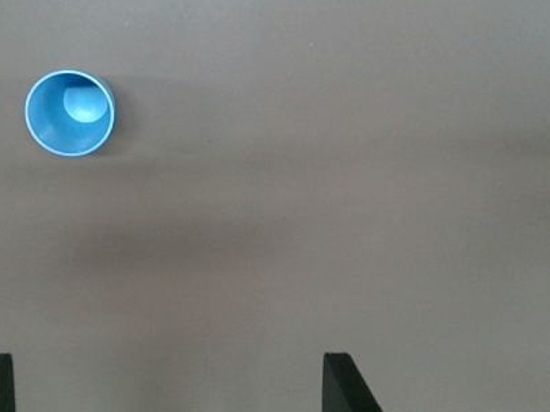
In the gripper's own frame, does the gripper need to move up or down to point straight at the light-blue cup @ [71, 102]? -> up
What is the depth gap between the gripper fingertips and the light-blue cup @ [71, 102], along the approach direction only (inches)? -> 16.5 inches
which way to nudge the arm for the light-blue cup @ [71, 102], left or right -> left
